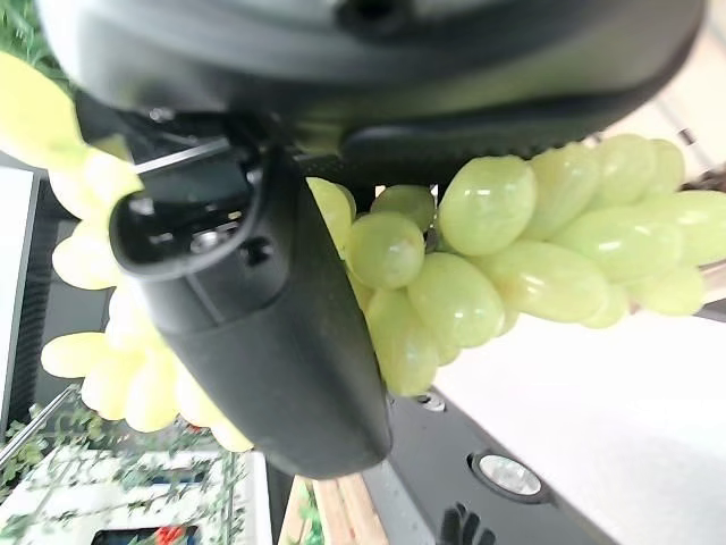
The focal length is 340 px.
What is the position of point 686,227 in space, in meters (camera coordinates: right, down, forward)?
(0.088, -0.015, 0.093)

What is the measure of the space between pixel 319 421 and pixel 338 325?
0.074 feet

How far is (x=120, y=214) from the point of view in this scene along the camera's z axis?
0.05m

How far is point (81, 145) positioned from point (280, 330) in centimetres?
8.7

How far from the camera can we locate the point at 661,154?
0.330 ft

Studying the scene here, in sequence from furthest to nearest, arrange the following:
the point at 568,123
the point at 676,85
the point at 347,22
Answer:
the point at 676,85 → the point at 568,123 → the point at 347,22

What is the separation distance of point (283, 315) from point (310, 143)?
0.111 ft

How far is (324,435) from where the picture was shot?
7.9 cm

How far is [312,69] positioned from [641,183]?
0.325 ft

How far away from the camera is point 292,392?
0.07 metres

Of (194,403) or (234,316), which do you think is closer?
(234,316)

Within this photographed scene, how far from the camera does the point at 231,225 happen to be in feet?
0.17

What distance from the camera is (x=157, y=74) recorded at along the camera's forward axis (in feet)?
0.15

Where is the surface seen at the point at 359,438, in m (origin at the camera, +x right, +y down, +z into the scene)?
(-0.001, 0.039, 0.086)

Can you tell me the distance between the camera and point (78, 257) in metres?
0.11

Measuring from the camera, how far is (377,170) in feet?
0.29

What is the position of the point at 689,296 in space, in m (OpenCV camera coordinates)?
(0.098, 0.004, 0.104)

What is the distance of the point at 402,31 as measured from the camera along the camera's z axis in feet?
0.14

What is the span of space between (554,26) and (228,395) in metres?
0.07

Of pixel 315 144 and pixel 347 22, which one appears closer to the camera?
pixel 347 22

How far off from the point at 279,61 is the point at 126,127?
0.99 inches

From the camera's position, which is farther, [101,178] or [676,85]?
[676,85]

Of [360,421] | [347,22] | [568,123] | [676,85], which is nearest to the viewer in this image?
[347,22]
